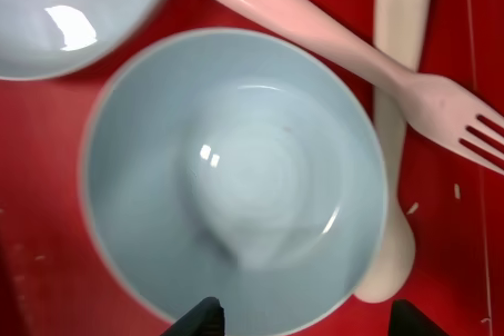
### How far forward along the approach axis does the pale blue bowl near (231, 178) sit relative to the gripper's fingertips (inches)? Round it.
4

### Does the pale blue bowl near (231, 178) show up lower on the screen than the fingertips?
no

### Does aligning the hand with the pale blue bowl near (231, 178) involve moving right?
no

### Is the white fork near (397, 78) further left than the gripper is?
no

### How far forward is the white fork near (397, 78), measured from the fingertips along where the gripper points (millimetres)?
87

